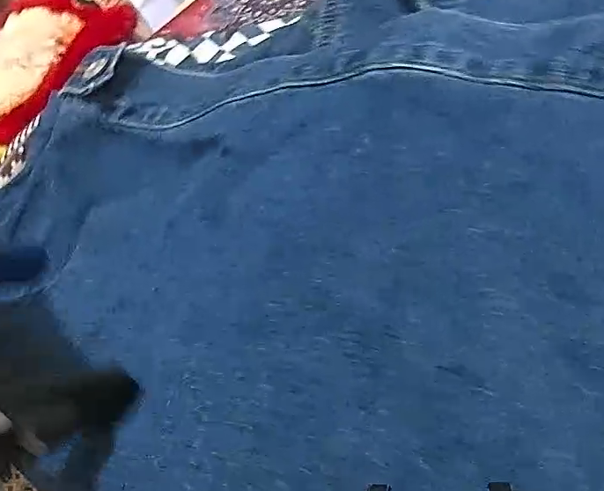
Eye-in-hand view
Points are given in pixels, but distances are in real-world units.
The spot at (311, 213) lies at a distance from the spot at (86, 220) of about 14.2 cm.
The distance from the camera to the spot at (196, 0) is 46.9 cm.
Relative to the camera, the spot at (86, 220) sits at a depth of 26.3 cm.
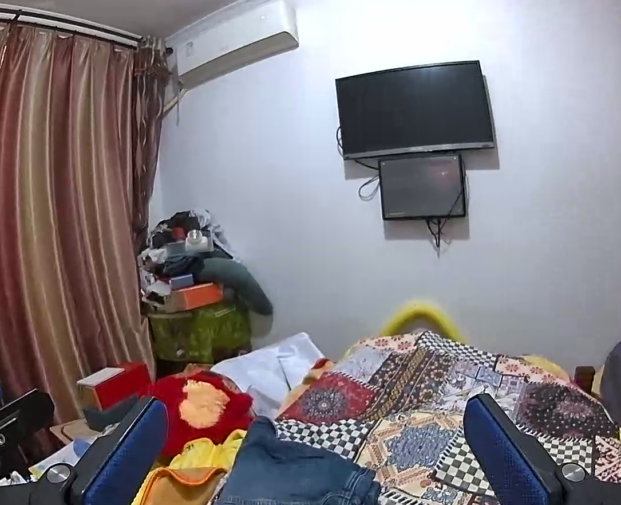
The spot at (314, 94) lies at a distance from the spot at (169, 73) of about 119.3 cm.
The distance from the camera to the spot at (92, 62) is 170.5 cm.
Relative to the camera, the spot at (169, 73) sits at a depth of 218.3 cm.
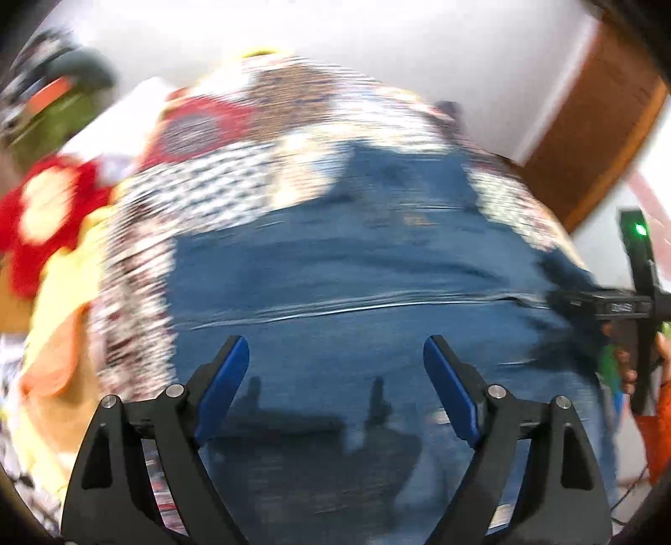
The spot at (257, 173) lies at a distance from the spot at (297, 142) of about 7.3 cm.
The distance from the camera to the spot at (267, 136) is 37.5 cm.
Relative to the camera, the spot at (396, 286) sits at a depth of 23.3 cm.
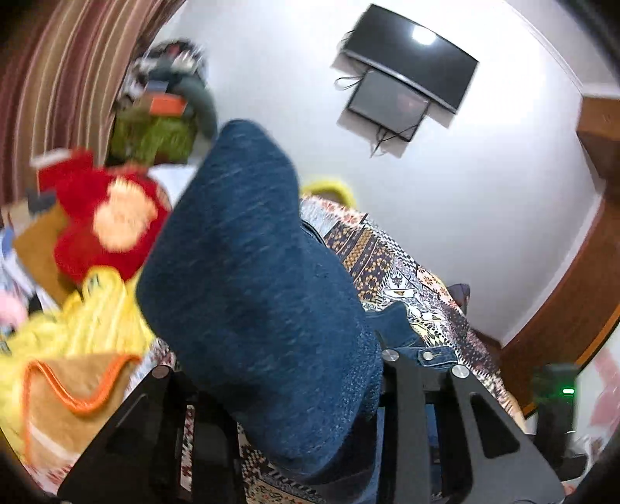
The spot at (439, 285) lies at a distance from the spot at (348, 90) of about 114.6 cm.
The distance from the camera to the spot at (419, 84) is 99.1 cm.
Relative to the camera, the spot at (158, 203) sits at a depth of 41.0 cm.
